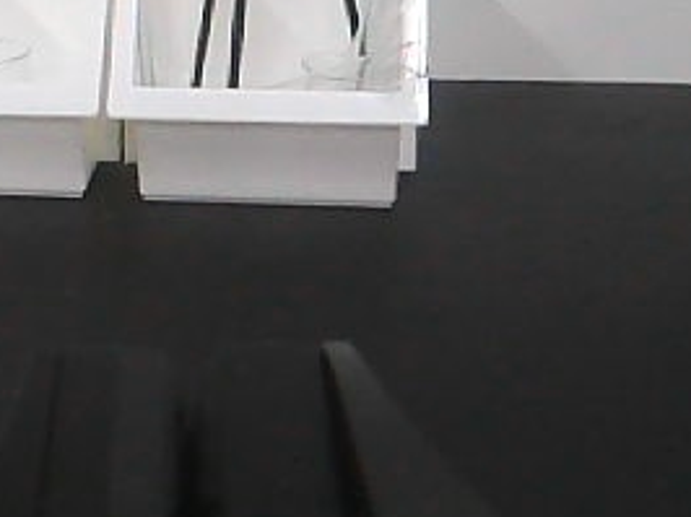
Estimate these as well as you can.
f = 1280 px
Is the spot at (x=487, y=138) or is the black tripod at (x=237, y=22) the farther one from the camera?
My answer is the spot at (x=487, y=138).

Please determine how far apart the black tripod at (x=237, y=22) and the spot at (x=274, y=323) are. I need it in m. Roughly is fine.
The distance is about 0.17 metres.

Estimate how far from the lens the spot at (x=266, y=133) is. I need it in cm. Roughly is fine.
It's 62 centimetres away.

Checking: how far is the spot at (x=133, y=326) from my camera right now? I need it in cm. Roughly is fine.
The camera is 53 centimetres from the spot at (x=133, y=326).

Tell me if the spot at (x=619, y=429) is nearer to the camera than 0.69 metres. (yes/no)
yes

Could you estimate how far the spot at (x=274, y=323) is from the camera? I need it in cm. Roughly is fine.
About 54 centimetres.

